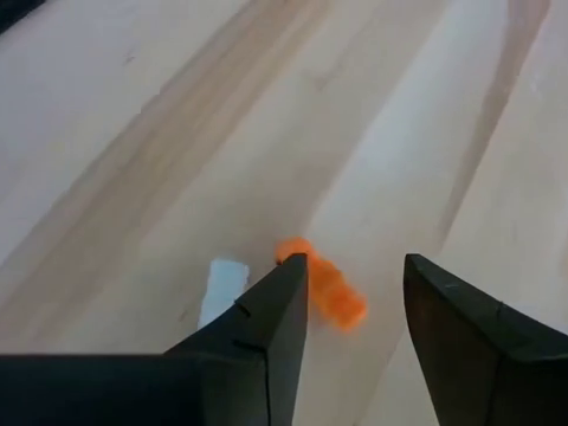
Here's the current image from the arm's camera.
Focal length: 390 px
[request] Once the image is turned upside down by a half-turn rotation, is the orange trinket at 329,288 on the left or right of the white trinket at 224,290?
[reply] left
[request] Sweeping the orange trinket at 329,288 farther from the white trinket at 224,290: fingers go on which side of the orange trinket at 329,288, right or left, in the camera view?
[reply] left
